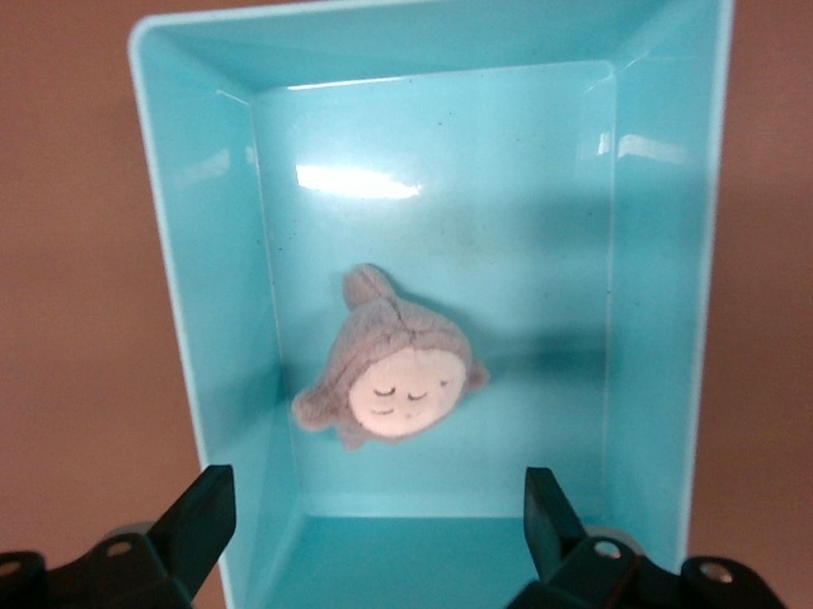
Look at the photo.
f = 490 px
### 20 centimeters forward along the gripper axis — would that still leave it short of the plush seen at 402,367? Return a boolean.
false

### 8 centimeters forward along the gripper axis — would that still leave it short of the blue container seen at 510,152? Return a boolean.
true

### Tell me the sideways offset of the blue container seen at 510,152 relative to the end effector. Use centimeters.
right 7.0 centimeters

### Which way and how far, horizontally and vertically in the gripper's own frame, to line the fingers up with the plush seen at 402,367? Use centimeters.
right 0.6 centimeters; up 2.3 centimeters

